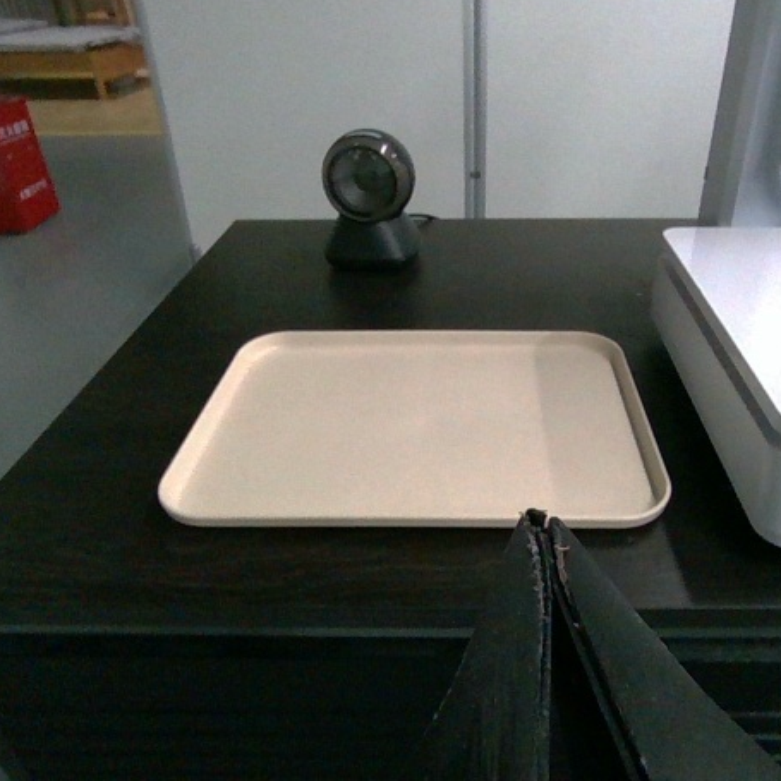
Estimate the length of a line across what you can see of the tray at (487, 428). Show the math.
True size ≈ 30.3 cm
Edges: (193, 427), (650, 430)
Size in pixels = √((650 − 193)² + (430 − 427)²) = 457 px
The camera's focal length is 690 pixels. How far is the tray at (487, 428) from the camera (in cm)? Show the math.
Depth = focal length × true size / size in pixels = 690 × 30.3 / 457 = 45.7 cm
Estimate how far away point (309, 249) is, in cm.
75.7
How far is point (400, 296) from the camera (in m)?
0.659
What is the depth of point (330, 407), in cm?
49.6
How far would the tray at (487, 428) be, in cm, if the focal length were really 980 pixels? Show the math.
Depth = focal length × true size / size in pixels = 980 × 30.3 / 457 = 65.0 cm
